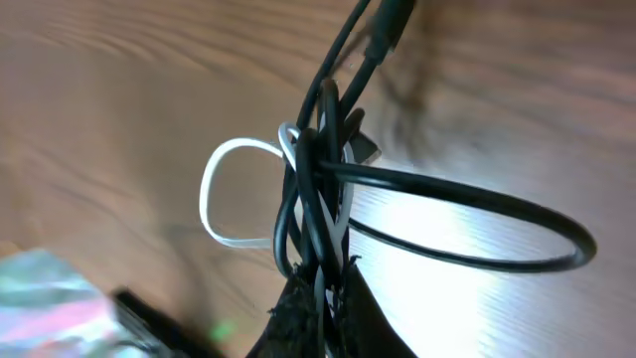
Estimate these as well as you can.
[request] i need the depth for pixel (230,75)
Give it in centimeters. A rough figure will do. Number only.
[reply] 29
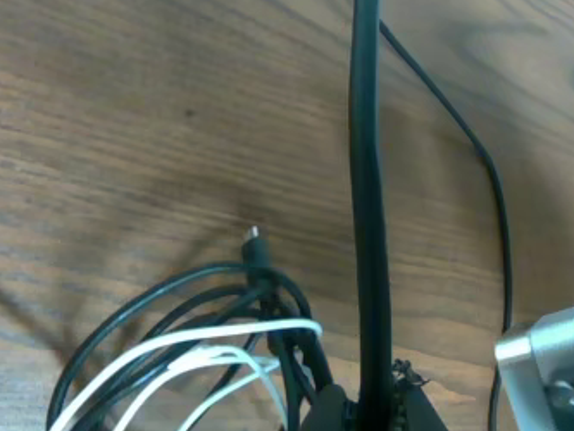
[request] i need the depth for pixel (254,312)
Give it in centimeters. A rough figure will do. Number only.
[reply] 28
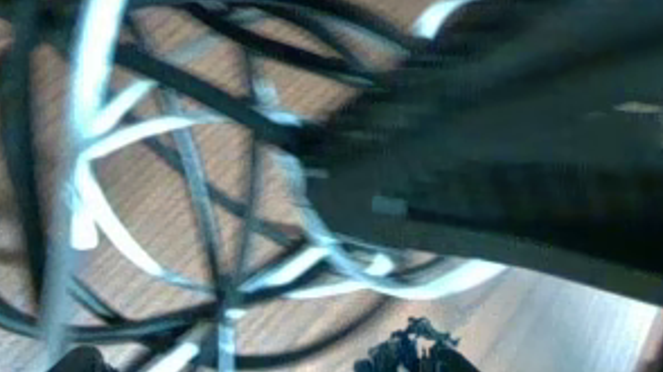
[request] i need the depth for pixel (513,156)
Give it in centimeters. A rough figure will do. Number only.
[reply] 11
